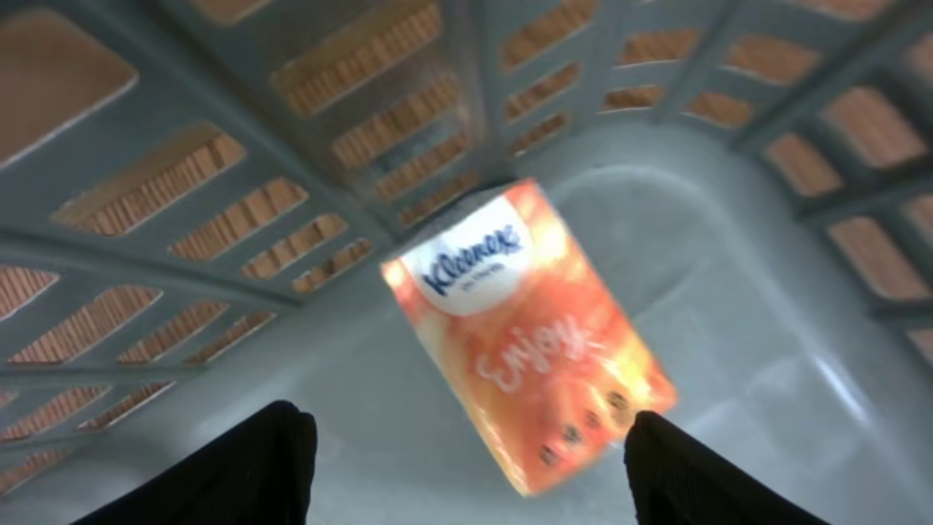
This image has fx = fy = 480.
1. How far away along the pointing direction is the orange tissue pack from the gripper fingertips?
3.2 centimetres.
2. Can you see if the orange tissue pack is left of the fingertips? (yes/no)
No.
